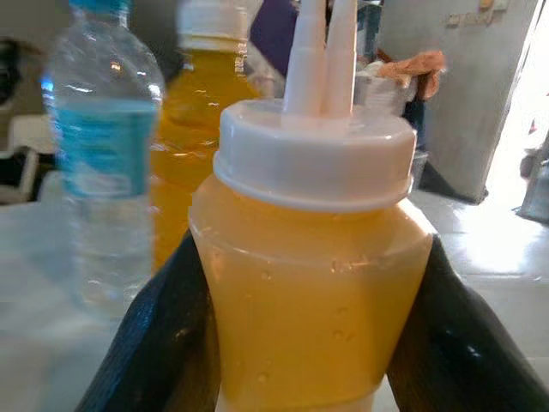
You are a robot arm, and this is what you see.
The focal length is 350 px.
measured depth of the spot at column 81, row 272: 234 millimeters
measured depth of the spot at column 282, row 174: 57 millimeters
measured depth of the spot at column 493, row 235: 460 millimeters
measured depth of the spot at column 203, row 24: 148 millimeters
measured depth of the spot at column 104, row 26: 182 millimeters
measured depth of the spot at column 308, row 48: 60 millimeters
